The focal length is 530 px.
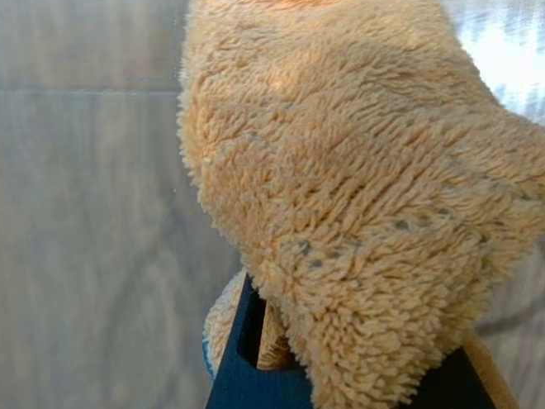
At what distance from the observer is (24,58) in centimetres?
22.3

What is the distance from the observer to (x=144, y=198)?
22.9 cm

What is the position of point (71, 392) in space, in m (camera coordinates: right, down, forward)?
(-0.103, 0.096, 0.271)

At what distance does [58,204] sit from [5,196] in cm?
2.7

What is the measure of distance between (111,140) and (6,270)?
9.2 cm

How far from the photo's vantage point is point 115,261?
0.24 meters

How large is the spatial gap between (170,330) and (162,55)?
0.12 m

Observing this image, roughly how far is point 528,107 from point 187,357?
0.18 metres

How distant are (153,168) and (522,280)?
15.5 cm

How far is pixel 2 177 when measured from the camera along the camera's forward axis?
0.24 metres

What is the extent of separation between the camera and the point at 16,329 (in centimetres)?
26.7

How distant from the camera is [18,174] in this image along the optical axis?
0.24m

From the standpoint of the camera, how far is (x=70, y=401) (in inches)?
10.75

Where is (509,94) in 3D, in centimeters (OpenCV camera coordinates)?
(8.4, -3.9, 18.7)

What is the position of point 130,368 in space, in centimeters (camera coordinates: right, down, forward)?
(-6.9, 8.0, 25.8)

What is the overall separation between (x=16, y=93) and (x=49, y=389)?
15.0 cm

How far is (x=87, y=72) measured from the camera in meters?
0.22

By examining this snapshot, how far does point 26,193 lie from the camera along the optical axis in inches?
9.53
